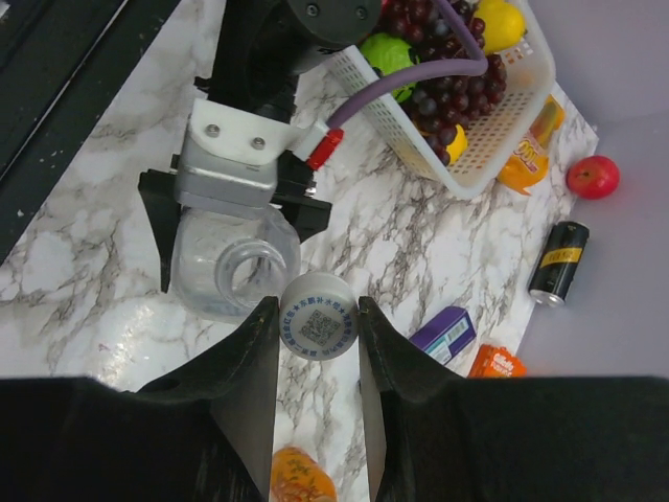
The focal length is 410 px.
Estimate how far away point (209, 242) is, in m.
0.19
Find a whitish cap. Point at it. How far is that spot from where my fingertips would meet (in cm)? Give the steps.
Where the fingertips would meet: at (320, 307), depth ≈ 14.9 cm
Whitish cap: at (319, 324), depth ≈ 14.1 cm
Ahead = object depth − fingertip depth = 14.1 − 14.9 = -0.8 cm
Right of the fingertips ≈ 0.0 cm
Down from the fingertips ≈ 0.5 cm
Total distance = √(ahead² + right² + down²) = √((-0.8)² + 0.0² + 0.5²) = 0.9 cm
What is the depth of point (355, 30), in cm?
19.9
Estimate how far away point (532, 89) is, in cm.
55.9
